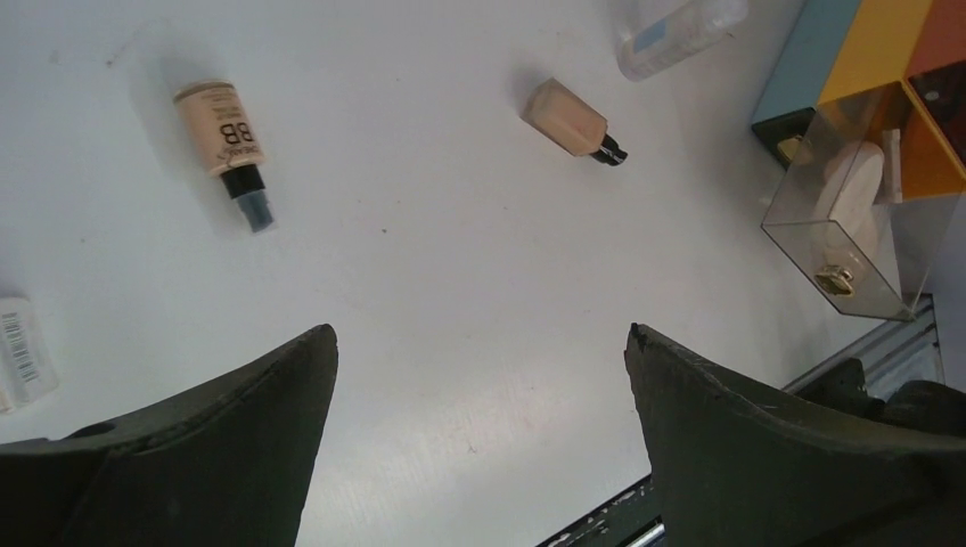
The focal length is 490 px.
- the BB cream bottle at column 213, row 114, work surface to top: 3.5 centimeters.
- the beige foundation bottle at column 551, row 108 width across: 4.0 centimeters.
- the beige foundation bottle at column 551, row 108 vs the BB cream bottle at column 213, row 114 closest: The BB cream bottle.
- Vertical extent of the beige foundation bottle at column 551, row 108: 3.2 centimeters.
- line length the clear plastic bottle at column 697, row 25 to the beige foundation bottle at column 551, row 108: 13.6 centimeters.
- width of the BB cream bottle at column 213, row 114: 3.5 centimeters.
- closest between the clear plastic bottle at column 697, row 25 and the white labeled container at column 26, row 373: The white labeled container.
